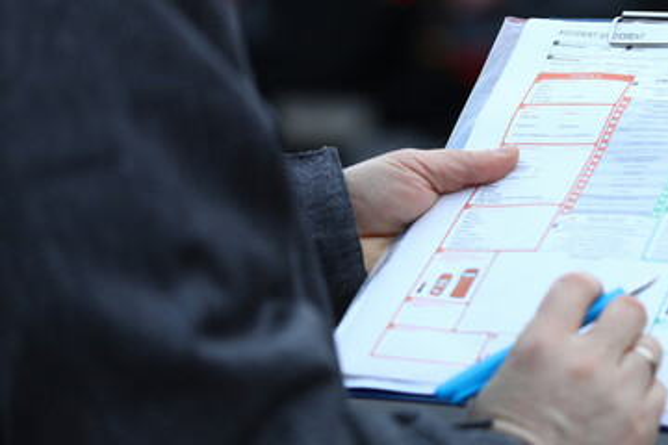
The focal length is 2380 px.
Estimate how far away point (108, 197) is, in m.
0.914
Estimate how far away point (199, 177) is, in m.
0.939
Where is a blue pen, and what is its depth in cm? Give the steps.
Location: (492, 362)
Opposite edges: (436, 397), (652, 277)
Apparent size = √((652 - 436)² + (397 - 277)²) = 247 px
Real size ≈ 11.7 cm
Distance = focal length × real size / apparent size = 2380 × 11.7 / 247 = 112.7 cm
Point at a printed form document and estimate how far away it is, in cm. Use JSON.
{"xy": [624, 197], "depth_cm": 122.9}
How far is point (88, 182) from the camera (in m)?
0.912
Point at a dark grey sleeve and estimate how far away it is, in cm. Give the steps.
Location: (329, 221)
Opposite edges: (310, 151), (347, 306)
Apparent size = √((347 - 310)² + (306 - 151)²) = 159 px
Real size ≈ 8.5 cm
Distance = focal length × real size / apparent size = 2380 × 8.5 / 159 = 127.2 cm
